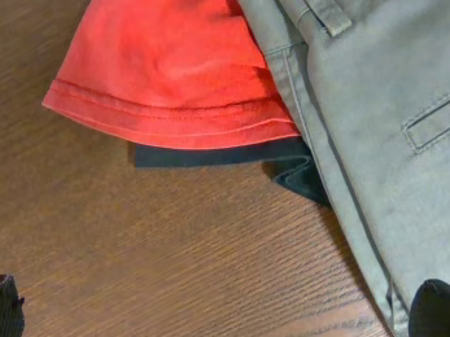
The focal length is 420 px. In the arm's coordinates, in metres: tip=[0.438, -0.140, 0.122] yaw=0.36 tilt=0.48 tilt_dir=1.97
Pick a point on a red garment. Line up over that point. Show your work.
Red garment: pixel (162, 82)
Where the gripper would land: (220, 223)
Gap right in the picture: about -0.031 m
Gap up in the picture: about 0.074 m
Picture right, in the arm's axes = (cos(yaw), sin(yaw)) = (cos(0.36), sin(0.36)) = (0.936, 0.352)
Picture up, in the arm's axes = (-sin(yaw), cos(yaw)) = (-0.352, 0.936)
Move = gap right * picture right + gap up * picture up = -0.031 * (0.936, 0.352) + 0.074 * (-0.352, 0.936) = (-0.055, 0.058) m
Goal = tip + move = (0.438, -0.140) + (-0.055, 0.058) = (0.383, -0.082) m
Distance to move = sqrt((-0.055)^2 + 0.058^2) = 0.080 m
Lined up before the move (within 0.02 m)? 0.080 >= 0.02, so no
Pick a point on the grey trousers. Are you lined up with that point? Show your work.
Grey trousers: pixel (442, 23)
Where the gripper would land: (220, 223)
Gap right in the picture: about 0.098 m
Gap up in the picture: about 0.095 m
Picture right, in the arm's axes = (cos(yaw), sin(yaw)) = (cos(0.36), sin(0.36)) = (0.936, 0.352)
Picture up, in the arm's axes = (-sin(yaw), cos(yaw)) = (-0.352, 0.936)
Move = gap right * picture right + gap up * picture up = 0.098 * (0.936, 0.352) + 0.095 * (-0.352, 0.936) = (0.058, 0.123) m
Goal = tip + move = (0.438, -0.140) + (0.058, 0.123) = (0.496, -0.017) m
Distance to move = sqrt(0.058^2 + 0.123^2) = 0.136 m
Lined up (within 0.02 m)? 0.136 >= 0.02, so no
